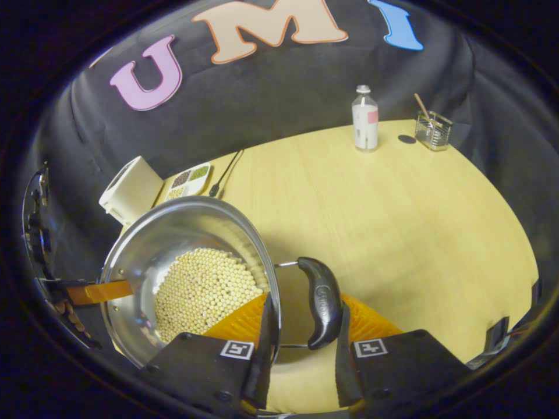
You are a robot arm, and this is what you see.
Which sits closer to the camera, the spot at (176, 287) or the spot at (331, 155), in this frame? Tell me briefly. -> The spot at (176, 287) is closer.
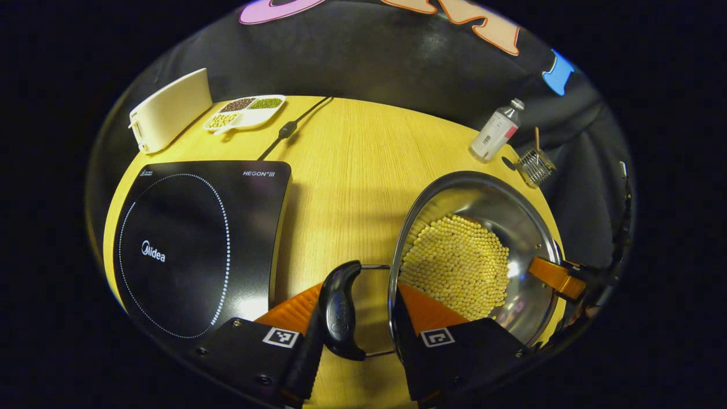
Which sits closer to the camera, the spot at (271, 227) or the spot at (484, 254), in this frame? Tell me briefly. -> The spot at (271, 227) is closer.
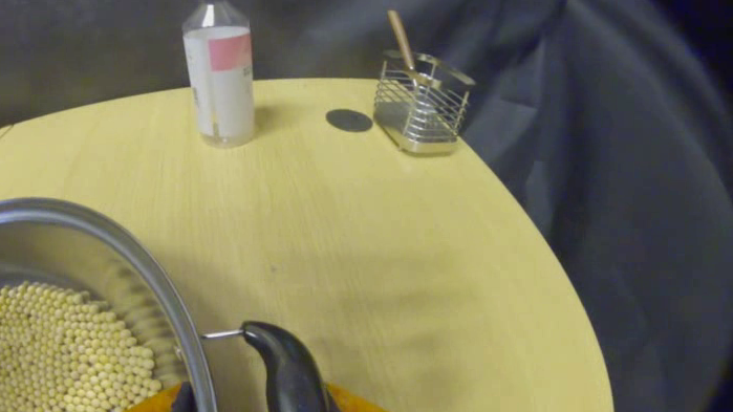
Which sits closer to the camera, the spot at (266, 135) or the spot at (244, 406), in this frame? Tell me briefly. -> The spot at (244, 406) is closer.
